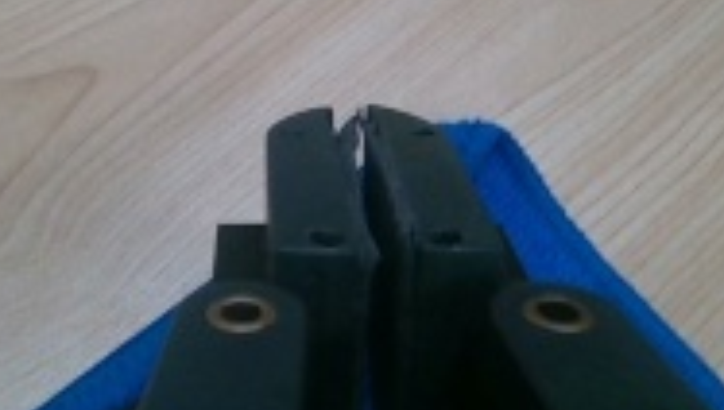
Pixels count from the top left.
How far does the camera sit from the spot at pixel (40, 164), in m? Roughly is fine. That's 0.15 metres.
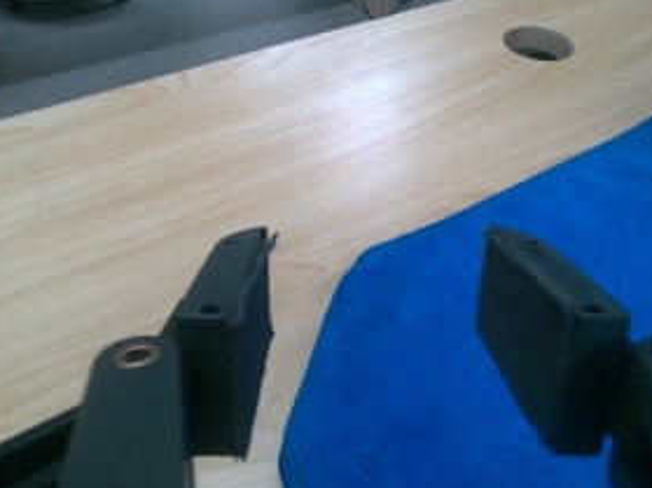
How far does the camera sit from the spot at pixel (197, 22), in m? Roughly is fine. That's 1.54 metres.
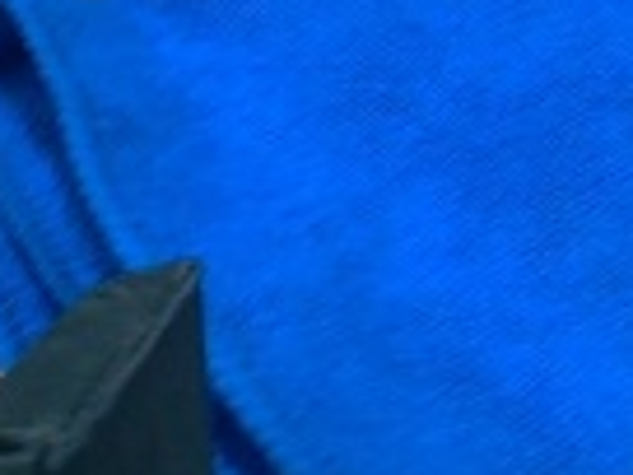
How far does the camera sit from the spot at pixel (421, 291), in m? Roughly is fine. That's 0.16 metres.
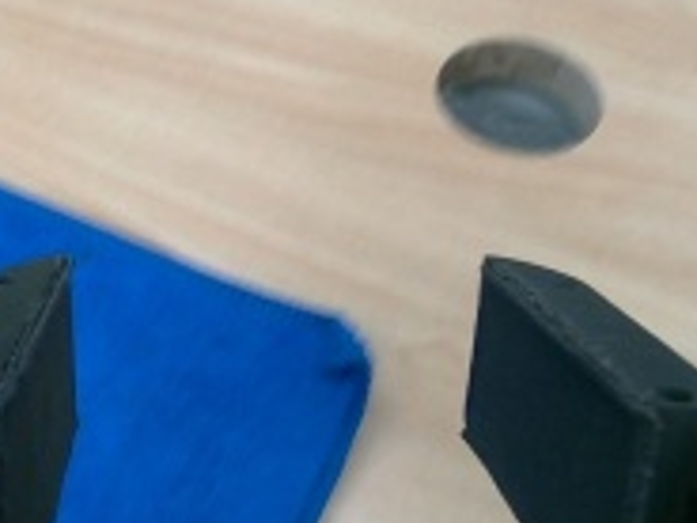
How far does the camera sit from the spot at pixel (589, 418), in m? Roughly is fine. That's 0.08 metres.
